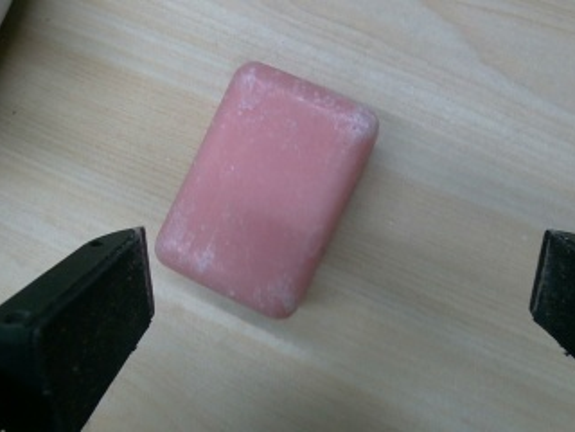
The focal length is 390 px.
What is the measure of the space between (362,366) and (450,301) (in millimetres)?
41

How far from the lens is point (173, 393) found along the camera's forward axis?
157mm

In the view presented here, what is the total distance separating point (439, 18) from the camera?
0.152 metres

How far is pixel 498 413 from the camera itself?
140mm

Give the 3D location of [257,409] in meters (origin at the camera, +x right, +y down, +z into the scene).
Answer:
(-0.011, 0.075, 0.152)

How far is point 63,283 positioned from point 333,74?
0.125 metres

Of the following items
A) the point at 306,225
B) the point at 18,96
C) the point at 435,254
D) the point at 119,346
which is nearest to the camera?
the point at 119,346

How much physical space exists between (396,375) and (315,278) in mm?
47

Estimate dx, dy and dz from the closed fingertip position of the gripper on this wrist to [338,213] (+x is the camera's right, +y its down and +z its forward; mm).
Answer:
(3, -7, 16)

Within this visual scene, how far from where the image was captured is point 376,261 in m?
0.149

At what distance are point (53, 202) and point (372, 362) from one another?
0.481 ft

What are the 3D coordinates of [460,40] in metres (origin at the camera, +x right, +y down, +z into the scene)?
(0.068, -0.069, 0.150)

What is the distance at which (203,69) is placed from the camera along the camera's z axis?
163mm

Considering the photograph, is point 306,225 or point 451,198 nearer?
point 306,225

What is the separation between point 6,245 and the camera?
6.71 inches

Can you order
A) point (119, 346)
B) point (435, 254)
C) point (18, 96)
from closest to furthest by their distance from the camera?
1. point (119, 346)
2. point (435, 254)
3. point (18, 96)

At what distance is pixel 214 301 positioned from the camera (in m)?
0.157

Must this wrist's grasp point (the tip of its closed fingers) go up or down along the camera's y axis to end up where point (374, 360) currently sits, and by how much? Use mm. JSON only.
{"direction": "down", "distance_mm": 49}

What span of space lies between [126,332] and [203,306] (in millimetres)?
76

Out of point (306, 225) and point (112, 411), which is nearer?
point (306, 225)

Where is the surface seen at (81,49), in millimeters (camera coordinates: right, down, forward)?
(-88, -72, 171)

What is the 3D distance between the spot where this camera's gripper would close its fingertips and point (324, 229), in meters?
0.014

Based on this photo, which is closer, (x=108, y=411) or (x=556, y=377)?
(x=556, y=377)

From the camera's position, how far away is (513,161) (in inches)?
5.69

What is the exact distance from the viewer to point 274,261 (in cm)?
12.5

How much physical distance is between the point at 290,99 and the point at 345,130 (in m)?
0.021

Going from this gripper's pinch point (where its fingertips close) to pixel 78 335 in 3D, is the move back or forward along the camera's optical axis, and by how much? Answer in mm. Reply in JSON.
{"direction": "back", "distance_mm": 46}
